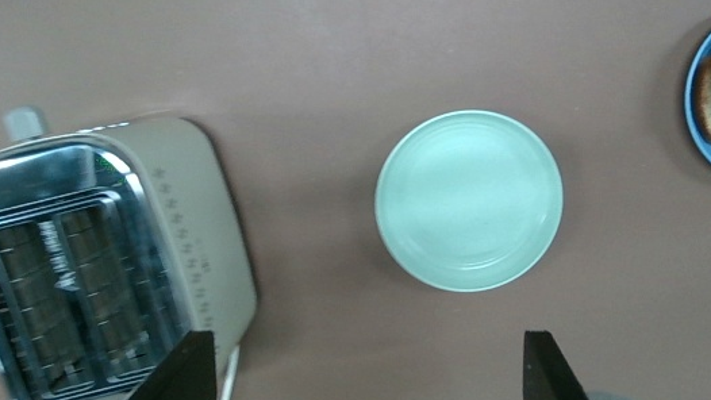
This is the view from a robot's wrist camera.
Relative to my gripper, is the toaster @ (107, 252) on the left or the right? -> left
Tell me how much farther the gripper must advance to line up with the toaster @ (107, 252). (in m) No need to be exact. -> roughly 0.24 m
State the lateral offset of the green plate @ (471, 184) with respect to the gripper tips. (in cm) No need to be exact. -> 8 cm to the right
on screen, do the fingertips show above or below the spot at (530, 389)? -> above
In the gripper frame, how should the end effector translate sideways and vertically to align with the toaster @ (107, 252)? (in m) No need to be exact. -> 0.22 m to the left / 0.04 m down
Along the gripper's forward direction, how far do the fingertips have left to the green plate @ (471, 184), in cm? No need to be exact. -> roughly 41 cm
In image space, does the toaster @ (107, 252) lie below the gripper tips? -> no
